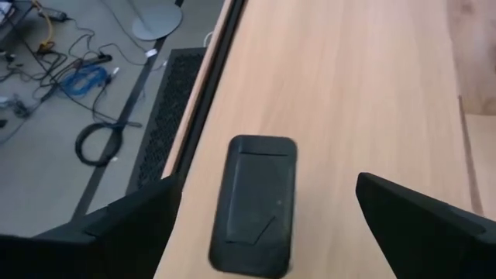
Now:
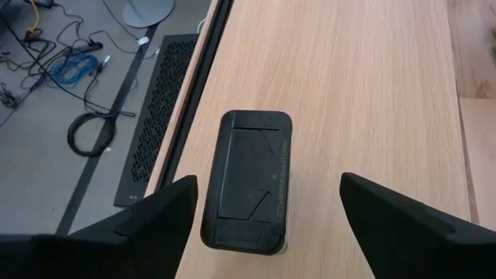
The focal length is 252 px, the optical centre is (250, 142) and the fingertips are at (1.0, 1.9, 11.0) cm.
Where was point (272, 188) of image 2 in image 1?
[278, 214]
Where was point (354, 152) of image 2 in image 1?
[359, 167]
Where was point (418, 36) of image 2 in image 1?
[421, 55]
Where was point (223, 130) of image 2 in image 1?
[231, 155]
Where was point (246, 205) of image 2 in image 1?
[253, 230]
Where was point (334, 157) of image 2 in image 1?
[339, 172]
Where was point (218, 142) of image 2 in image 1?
[225, 166]
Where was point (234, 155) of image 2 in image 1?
[241, 179]
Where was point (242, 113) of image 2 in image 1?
[249, 138]
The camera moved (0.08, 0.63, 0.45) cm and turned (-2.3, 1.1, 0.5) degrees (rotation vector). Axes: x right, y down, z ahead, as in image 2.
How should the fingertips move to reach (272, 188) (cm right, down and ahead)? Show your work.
Same point in image 1: (278, 214)
Lens distortion: small
With the camera's turn undone = (278, 214) rotated by (2.3, -1.1, -0.5) degrees = (273, 203)
Shift in y = 203 - 188 = 15 px
Pixels from centre = 203 - 142 = 61 px
Depth = (focal length * move down - pixels from centre * move ahead) / shift = (252 * 0.63 - 61 * 0.45) / 15 = (158.76 - 27.45) / 15 = 131.31 / 15 = 8.8 cm
Right of the camera = (x - centre x) * depth / focal length = (272 - 250) * 8.8 / 252 = 0.8 cm
Down from the camera = (y - centre y) * depth / focal length = (188 - 142) * 8.8 / 252 = 1.6 cm
From the fingertips = (right, down, depth) - fingertips = (0.8, 1.6, 8.8) - (1.0, 1.9, 11.0) = (-0.2, -0.3, -2.2) cm
If I closed now, would that point be between the fingertips? yes
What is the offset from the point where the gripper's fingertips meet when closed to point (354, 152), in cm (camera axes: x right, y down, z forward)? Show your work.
Same point in image 1: (359, 167)
Lens distortion: small
With the camera's turn undone = (359, 167) rotated by (2.3, -1.1, -0.5) degrees = (353, 156)
Shift in y = 156 - 152 = 4 px, too small to triangulate
Depth ~ 17.6 cm
Right of the camera = (x - centre x) * depth / focal length = (354 - 250) * 17.6 / 252 = 7.3 cm
Down from the camera = (y - centre y) * depth / focal length = (152 - 142) * 17.6 / 252 = 0.7 cm
From the fingertips = (right, down, depth) - fingertips = (7.3, 0.7, 17.6) - (1.0, 1.9, 11.0) = (6.3, -1.2, 6.6) cm
If I closed now, would that point be between the fingertips? no
